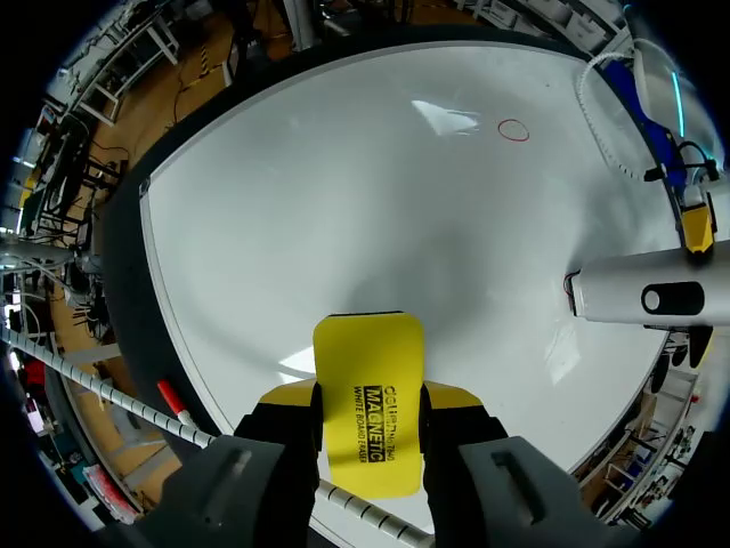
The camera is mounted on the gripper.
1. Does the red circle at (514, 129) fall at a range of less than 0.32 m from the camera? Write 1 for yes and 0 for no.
1
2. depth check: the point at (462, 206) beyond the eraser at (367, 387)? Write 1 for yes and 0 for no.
1
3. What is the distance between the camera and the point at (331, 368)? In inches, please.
3.8 in
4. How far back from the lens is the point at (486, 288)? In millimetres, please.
166 mm
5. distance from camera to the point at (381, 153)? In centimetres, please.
16.9 cm
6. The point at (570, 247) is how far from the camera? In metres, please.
0.168 m
